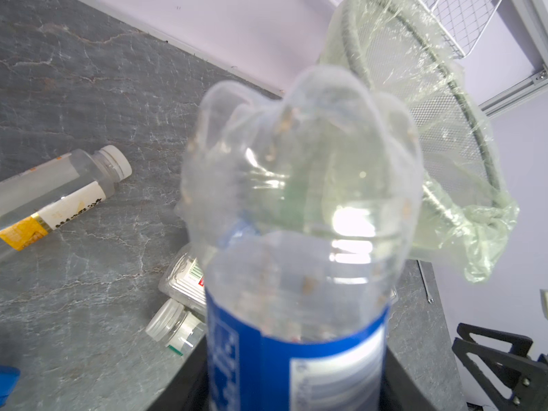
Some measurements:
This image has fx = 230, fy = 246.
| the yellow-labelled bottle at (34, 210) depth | 0.228 metres |
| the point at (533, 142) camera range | 0.547 metres |
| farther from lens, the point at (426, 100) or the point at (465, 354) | the point at (426, 100) |
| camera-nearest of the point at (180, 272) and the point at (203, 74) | the point at (180, 272) |
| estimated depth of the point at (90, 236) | 0.286 metres |
